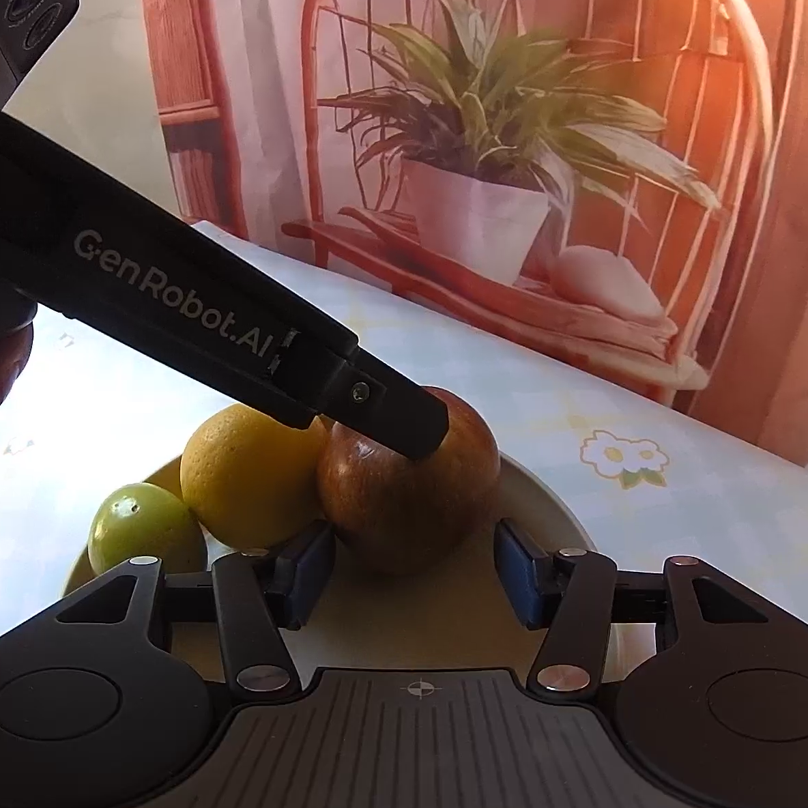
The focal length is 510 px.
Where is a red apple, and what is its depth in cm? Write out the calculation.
Location: (402, 512)
Endpoints: (327, 517), (497, 450)
Apparent size = sqrt((497 - 327)^2 + (517 - 450)^2) = 183 px
Real size: about 5.0 cm
Depth = focal length * real size / apparent size = 510 * 5.0 / 183 = 13.9 cm
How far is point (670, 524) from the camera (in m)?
0.207
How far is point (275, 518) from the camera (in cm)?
17.0
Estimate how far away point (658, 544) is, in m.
0.199
